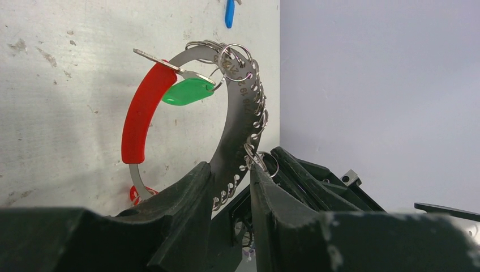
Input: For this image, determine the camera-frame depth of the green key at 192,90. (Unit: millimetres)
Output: 163 millimetres, roughly.
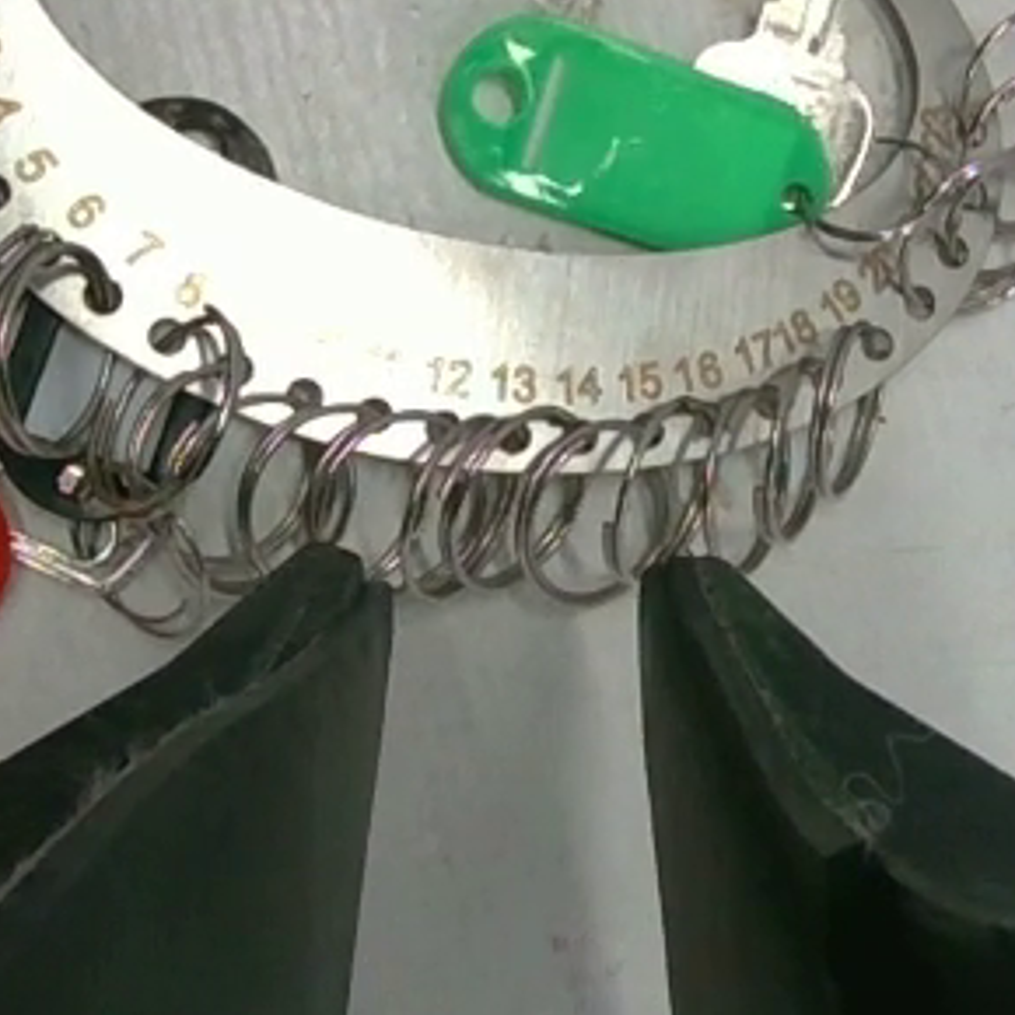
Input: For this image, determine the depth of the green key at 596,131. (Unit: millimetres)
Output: 182 millimetres, roughly.
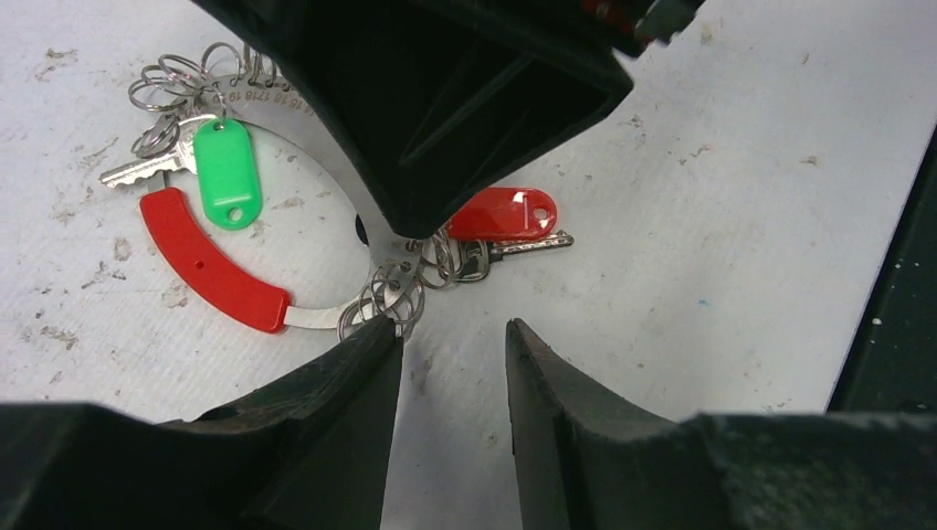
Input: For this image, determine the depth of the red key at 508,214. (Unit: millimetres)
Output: 185 millimetres, roughly.
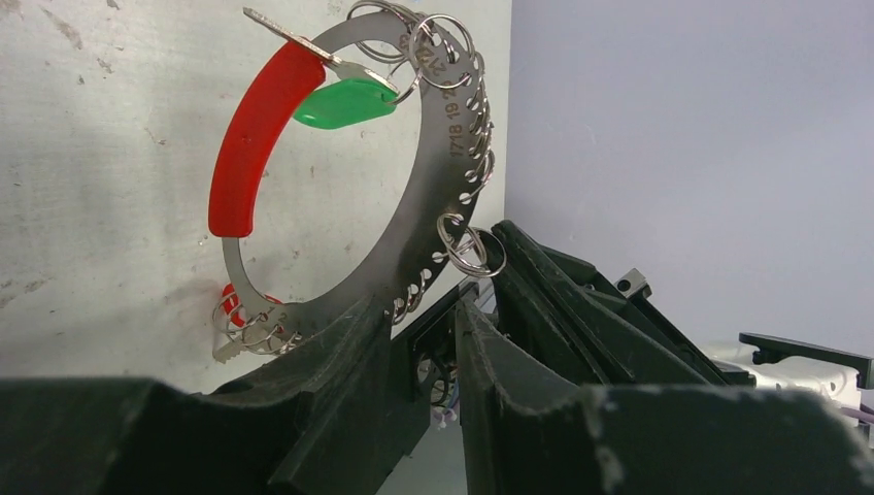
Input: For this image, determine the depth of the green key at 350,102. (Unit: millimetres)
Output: 157 millimetres, roughly.
